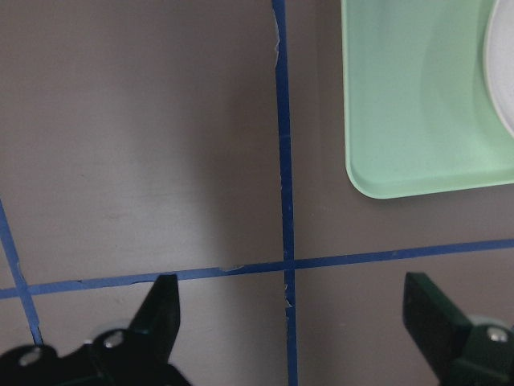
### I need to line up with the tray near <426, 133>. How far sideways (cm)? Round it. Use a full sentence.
Laterally, the tray near <426, 133> lies away from the gripper tips by 12 centimeters right.

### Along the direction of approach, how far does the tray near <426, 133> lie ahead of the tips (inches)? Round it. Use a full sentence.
Along the gripper's pointing direction, the tray near <426, 133> lies ahead of the fingertips by 7 inches.

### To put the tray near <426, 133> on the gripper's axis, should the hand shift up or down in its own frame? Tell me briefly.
You'd move up.

